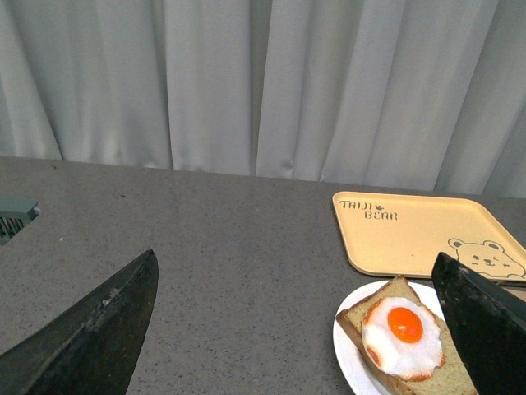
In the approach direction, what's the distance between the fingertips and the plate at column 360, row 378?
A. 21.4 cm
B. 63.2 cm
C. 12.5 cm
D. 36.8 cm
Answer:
C
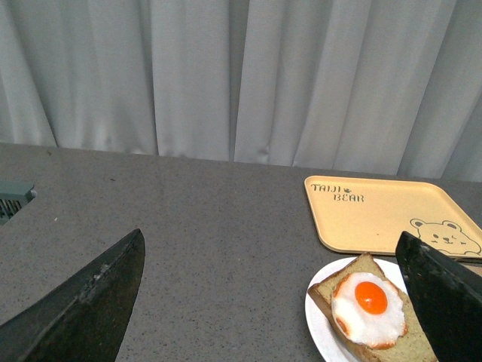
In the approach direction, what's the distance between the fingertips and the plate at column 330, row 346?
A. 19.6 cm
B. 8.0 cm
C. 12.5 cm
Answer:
C
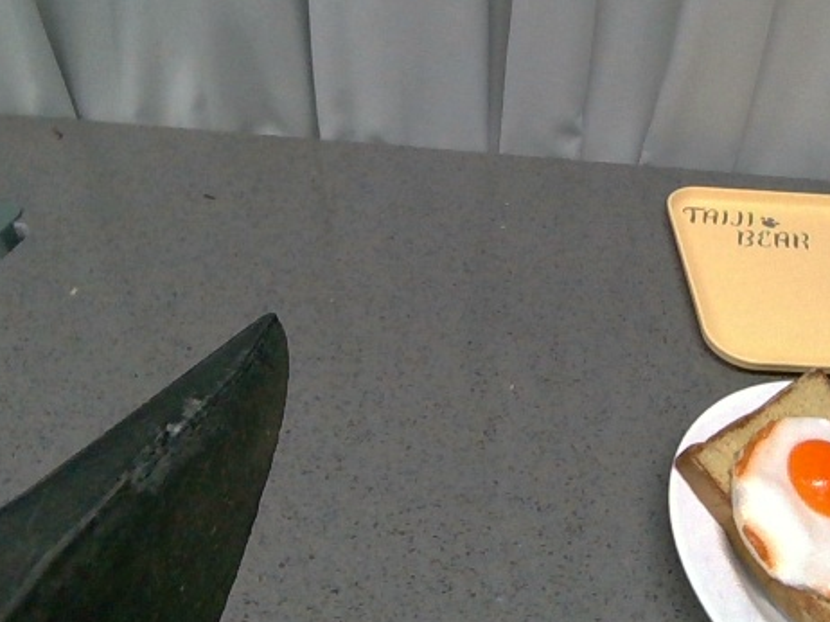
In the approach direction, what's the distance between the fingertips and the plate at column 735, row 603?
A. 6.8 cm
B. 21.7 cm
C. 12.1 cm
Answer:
C
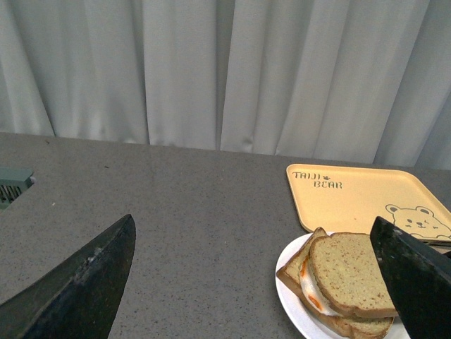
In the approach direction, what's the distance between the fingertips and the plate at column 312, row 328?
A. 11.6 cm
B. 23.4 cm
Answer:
A
